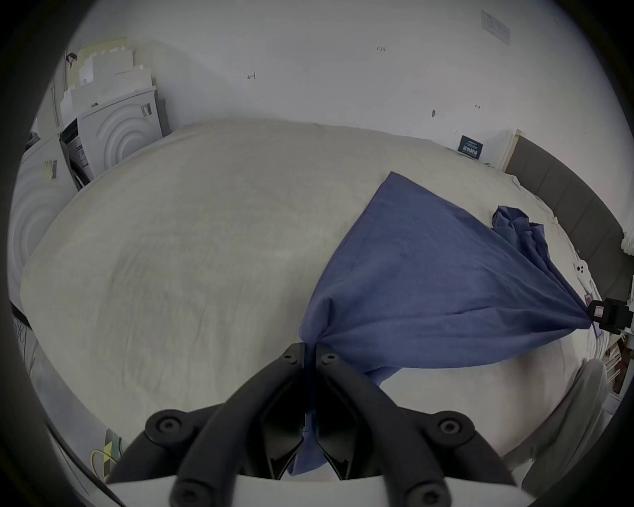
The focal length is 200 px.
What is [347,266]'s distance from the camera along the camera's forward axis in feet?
0.72

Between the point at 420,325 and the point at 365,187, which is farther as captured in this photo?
the point at 365,187

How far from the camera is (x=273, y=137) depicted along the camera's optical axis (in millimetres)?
589

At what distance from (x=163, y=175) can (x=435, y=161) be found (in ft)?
2.78

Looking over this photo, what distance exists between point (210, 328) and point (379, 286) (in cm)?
18.1

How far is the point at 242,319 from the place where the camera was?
0.18 meters

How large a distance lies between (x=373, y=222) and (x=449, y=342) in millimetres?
192

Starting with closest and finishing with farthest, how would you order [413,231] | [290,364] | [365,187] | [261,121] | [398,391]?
[290,364] → [398,391] → [413,231] → [365,187] → [261,121]

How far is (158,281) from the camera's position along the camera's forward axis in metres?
0.20

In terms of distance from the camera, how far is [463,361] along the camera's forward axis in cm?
16.2

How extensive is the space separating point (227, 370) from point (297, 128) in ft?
2.72

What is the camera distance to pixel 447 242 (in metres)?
0.28

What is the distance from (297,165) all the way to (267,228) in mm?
223

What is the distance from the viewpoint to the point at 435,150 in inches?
29.28

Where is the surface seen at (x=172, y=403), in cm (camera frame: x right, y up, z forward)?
(-13.1, -13.7, 11.3)

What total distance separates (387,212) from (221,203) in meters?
0.28

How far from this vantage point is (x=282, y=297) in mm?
203

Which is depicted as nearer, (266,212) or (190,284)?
(190,284)

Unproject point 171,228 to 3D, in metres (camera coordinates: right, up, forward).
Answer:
(-0.231, 0.042, 0.259)

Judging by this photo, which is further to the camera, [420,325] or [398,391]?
[420,325]

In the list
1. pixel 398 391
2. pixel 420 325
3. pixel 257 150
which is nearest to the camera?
pixel 398 391

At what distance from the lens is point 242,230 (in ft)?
0.87

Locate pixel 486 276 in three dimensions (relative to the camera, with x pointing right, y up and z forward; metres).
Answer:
(0.261, -0.034, 0.234)
